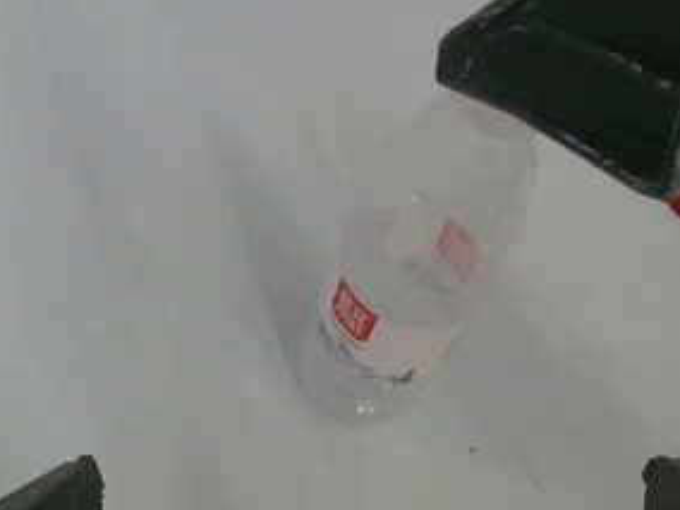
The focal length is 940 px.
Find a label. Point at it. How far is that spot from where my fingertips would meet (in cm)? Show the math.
Where the fingertips would meet: pixel (370, 477), depth ≈ 14.9 cm
Label: pixel (391, 353), depth ≈ 40.9 cm
Ahead = object depth - fingertip depth = 40.9 - 14.9 = 26.0 cm
Right of the fingertips ≈ 0.6 cm
Down from the fingertips ≈ -2.3 cm
Distance = sqrt(ahead^2 + right^2 + down^2) = sqrt(26.0^2 + 0.6^2 + (-2.3)^2) = 26.1 cm
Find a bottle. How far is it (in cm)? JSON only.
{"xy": [439, 209], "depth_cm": 34.2}
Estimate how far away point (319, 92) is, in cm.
58.0
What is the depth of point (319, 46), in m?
0.598
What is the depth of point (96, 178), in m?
0.509
